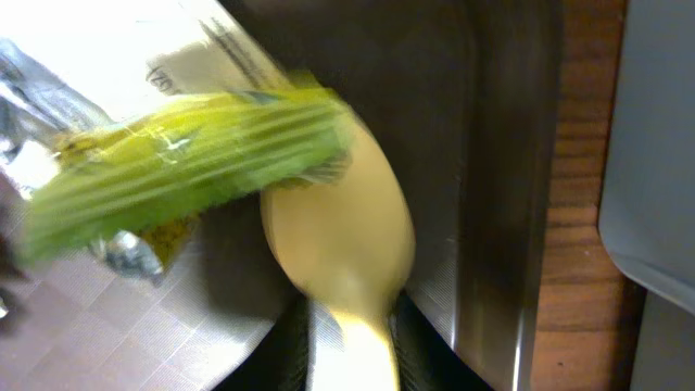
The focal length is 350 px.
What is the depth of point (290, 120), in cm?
7.1
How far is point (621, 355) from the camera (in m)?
0.11
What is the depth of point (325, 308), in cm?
9.1
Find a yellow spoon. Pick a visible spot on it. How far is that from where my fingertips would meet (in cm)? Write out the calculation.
Where the fingertips would meet: at (343, 323), depth ≈ 9.5 cm
Yellow spoon: at (339, 226), depth ≈ 8.3 cm
Ahead = object depth − fingertip depth = 8.3 − 9.5 = -1.2 cm
Right of the fingertips ≈ -0.1 cm
Down from the fingertips ≈ -2.7 cm
Distance = √(ahead² + right² + down²) = √((-1.2)² + (-0.1)² + (-2.7)²) = 3.0 cm
